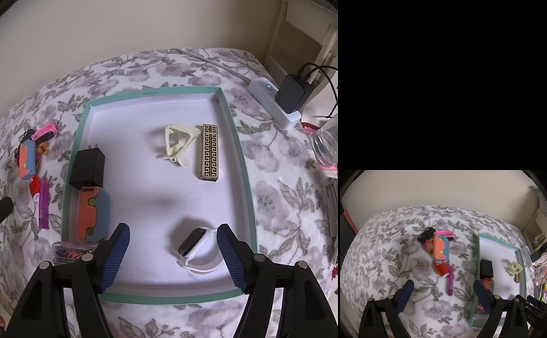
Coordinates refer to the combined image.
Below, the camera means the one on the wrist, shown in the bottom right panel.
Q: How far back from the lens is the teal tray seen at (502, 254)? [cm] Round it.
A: Estimated at 25 centimetres.
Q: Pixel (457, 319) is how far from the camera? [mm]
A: 160 millimetres, roughly.
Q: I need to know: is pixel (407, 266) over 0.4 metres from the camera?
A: No.
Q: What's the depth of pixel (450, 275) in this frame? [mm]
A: 201 millimetres.
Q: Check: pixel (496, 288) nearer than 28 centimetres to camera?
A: Yes.
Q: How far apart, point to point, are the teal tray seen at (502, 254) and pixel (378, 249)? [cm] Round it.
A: Around 50 centimetres.
